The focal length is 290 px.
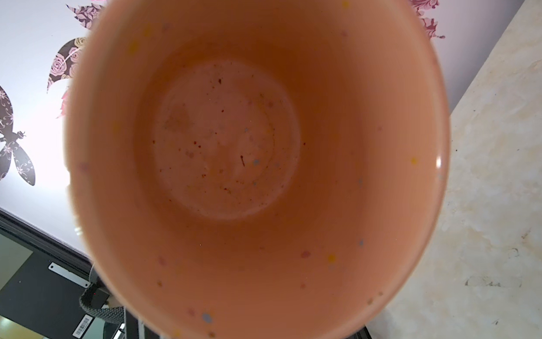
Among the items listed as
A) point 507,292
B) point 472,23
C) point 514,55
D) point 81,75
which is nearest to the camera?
point 81,75

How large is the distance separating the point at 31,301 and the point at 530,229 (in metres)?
1.027

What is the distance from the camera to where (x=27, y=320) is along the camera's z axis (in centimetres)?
73.1

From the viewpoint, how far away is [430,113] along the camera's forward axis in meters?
0.062

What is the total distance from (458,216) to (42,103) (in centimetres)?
84.6

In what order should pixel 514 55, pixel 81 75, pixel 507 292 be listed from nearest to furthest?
pixel 81 75 → pixel 507 292 → pixel 514 55

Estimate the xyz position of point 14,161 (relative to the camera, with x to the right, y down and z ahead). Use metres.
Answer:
(-0.581, -0.017, 0.666)

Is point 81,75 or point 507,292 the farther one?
point 507,292

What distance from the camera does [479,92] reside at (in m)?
0.560

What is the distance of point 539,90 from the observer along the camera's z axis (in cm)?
43.2

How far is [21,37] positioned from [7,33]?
0.093 feet

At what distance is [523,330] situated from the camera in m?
0.296

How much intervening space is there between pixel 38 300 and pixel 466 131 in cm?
104.8

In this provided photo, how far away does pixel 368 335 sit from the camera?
0.498 metres

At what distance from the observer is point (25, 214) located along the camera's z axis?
0.684 meters

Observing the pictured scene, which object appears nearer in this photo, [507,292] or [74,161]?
[74,161]

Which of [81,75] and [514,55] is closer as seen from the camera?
[81,75]

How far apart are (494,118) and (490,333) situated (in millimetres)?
330

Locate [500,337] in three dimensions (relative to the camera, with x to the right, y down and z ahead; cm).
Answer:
(25.0, 17.2, 31.2)

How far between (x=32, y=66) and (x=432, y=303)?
0.869 m

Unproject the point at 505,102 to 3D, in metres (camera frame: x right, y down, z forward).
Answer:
(0.390, -0.103, 0.480)

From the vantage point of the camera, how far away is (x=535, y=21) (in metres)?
0.517

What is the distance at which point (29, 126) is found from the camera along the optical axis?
0.656 m
